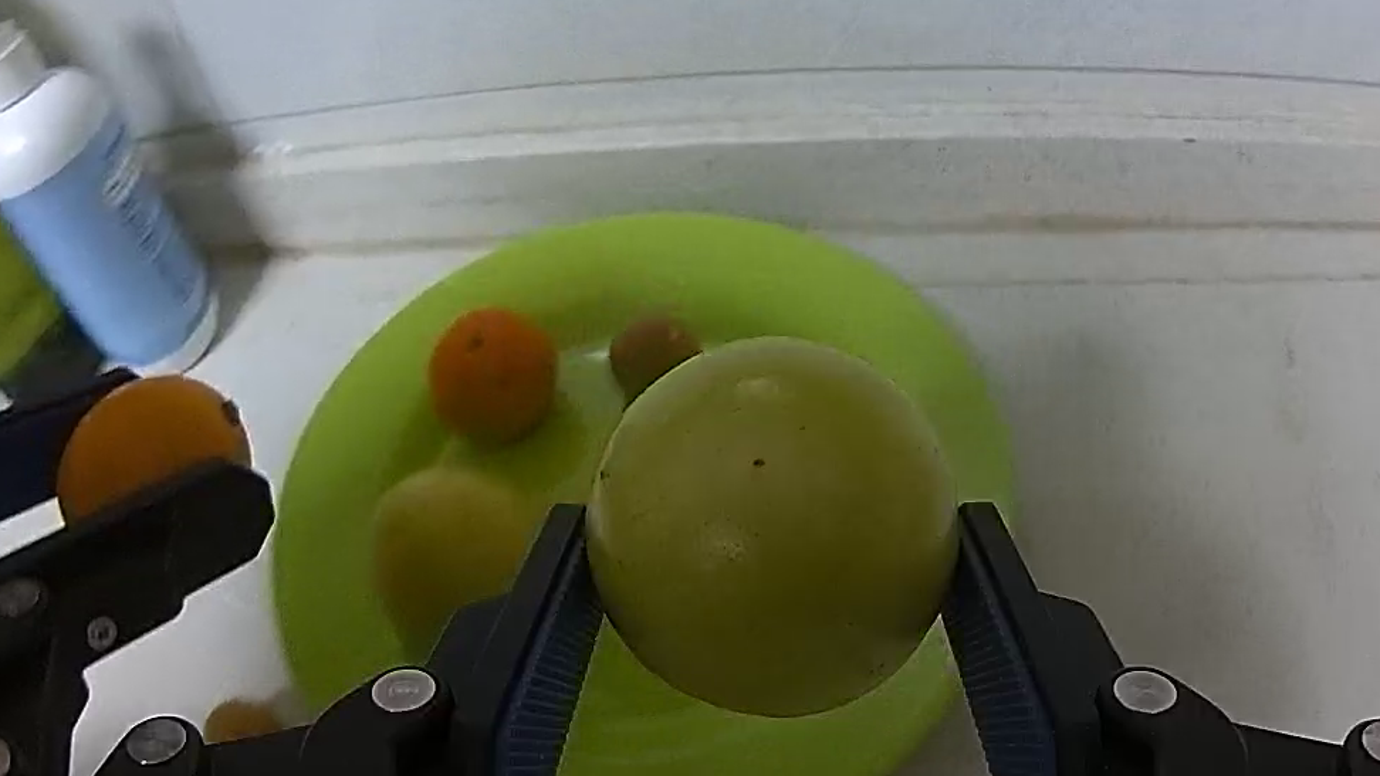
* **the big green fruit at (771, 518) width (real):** 4.4 centimeters
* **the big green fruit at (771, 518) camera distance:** 9.3 centimeters
